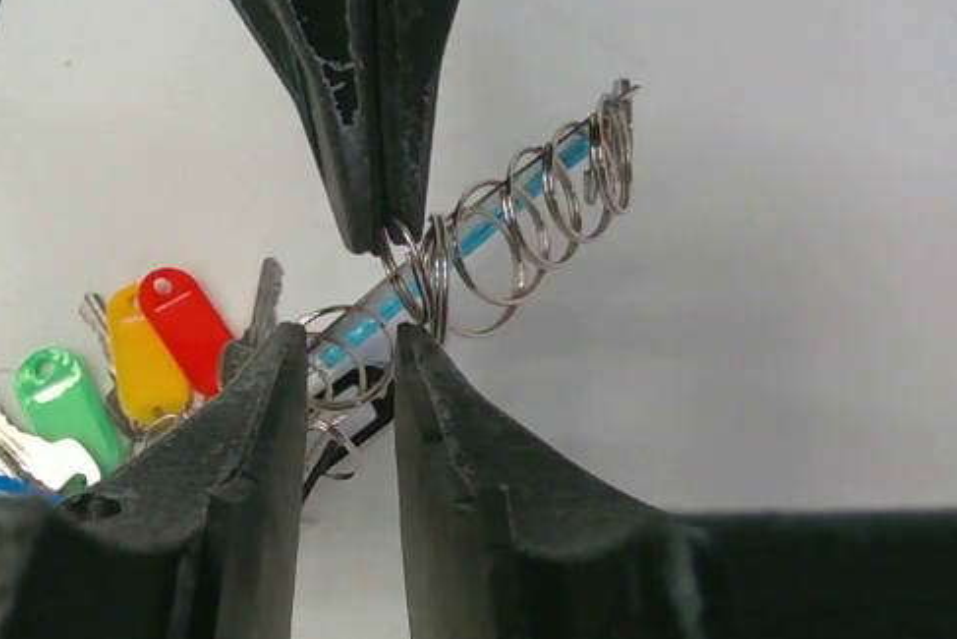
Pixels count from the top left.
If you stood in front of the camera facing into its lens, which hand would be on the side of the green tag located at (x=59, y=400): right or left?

Right.

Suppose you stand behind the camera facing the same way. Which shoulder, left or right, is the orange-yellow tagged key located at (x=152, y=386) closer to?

Left.

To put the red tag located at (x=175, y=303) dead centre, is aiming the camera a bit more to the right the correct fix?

No.

